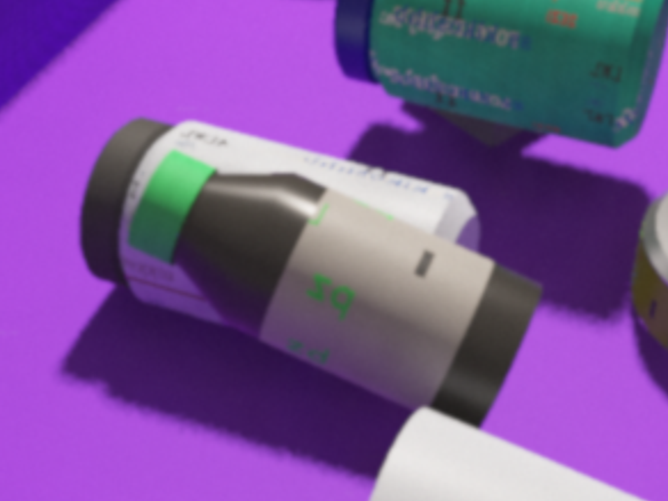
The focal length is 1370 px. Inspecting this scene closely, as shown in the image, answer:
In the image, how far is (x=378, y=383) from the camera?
1.205ft

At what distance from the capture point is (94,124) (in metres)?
0.566

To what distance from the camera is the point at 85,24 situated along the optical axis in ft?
2.034

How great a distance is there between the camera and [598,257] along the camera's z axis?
0.507 meters

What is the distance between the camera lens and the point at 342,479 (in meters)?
0.426

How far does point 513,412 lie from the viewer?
1.468 feet

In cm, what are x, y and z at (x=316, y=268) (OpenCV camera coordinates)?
(-0.4, 0.5, 35.9)

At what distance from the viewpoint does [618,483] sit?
1.395 feet

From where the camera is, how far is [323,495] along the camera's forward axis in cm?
42.1

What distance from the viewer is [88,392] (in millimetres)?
453
